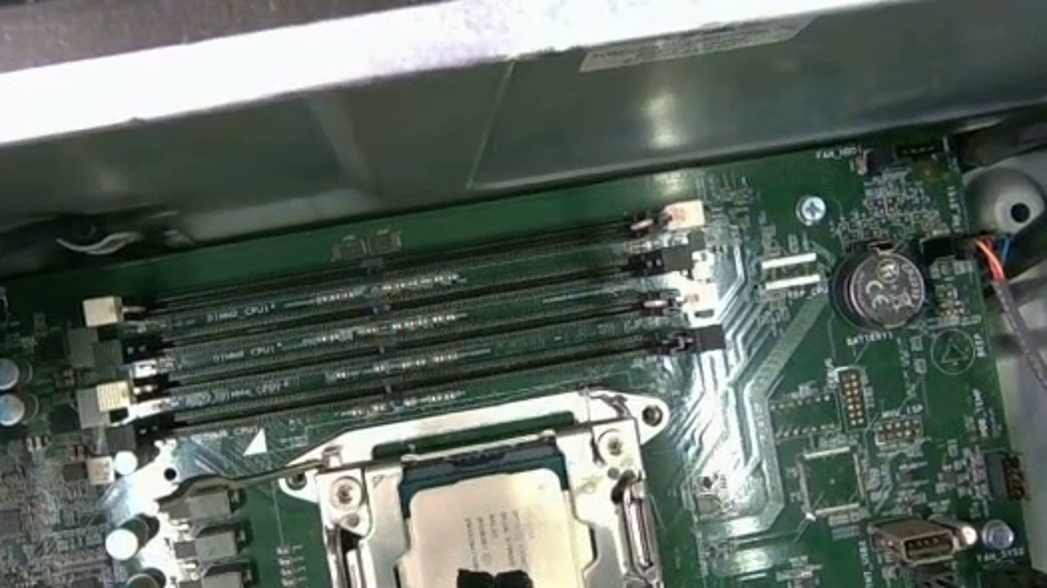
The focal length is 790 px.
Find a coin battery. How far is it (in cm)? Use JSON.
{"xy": [880, 288], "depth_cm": 20.6}
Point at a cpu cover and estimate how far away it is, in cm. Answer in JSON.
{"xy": [346, 549], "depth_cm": 20.2}
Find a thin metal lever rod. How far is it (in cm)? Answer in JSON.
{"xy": [631, 517], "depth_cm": 20.1}
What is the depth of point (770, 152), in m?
0.209
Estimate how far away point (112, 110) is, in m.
0.058
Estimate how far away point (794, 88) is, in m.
0.146
